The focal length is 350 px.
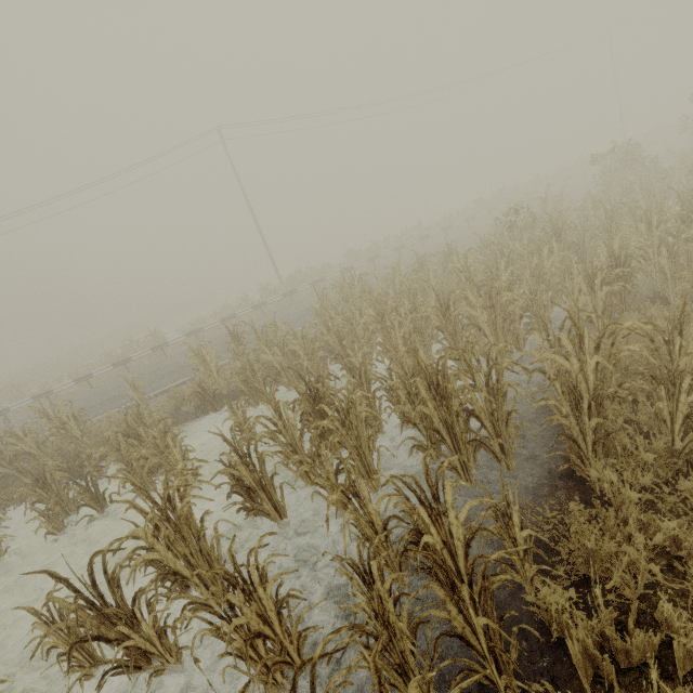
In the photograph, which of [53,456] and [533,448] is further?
[53,456]

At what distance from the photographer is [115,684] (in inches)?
154

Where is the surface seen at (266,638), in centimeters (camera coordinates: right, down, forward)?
(-69, 251, 298)

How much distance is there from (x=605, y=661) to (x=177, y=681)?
13.2 feet

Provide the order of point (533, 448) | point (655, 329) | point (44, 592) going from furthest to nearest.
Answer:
point (44, 592) → point (533, 448) → point (655, 329)

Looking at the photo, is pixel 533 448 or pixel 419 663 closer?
pixel 419 663

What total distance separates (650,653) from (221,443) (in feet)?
27.1

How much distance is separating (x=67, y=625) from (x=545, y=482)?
192 inches

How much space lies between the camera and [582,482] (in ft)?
12.6

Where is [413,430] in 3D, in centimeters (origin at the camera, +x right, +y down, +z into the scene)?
(115, 145, 600)

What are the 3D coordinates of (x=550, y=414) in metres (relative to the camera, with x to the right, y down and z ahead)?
(2.98, 0.99, 5.05)

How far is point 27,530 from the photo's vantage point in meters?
8.41

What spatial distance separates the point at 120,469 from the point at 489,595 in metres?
6.85

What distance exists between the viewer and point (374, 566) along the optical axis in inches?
105

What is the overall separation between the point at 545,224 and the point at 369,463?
9.59 m

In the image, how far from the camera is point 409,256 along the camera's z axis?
72.7 feet

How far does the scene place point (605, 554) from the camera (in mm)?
2680

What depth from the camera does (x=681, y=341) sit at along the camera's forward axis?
11.3 ft

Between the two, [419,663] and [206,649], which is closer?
[419,663]

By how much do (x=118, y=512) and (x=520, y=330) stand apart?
9296mm

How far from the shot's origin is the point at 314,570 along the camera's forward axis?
13.8 feet

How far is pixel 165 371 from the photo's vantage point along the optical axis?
15.1 metres

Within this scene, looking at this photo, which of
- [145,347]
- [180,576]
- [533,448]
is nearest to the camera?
[180,576]
